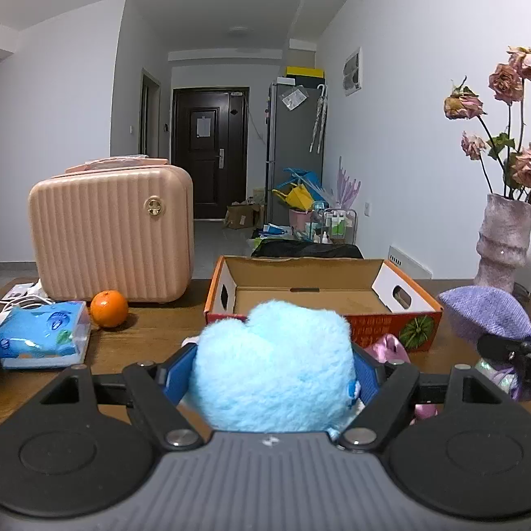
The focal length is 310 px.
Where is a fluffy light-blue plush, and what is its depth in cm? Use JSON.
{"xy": [274, 367], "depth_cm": 11.6}
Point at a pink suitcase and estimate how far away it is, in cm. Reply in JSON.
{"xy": [110, 237], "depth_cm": 45.2}
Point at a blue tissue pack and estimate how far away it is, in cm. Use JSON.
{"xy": [41, 331], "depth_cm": 31.7}
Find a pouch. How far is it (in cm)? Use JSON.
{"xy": [486, 315], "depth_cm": 18.8}
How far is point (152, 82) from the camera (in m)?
3.070
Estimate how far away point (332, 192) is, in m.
2.668
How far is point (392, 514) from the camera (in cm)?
3.6
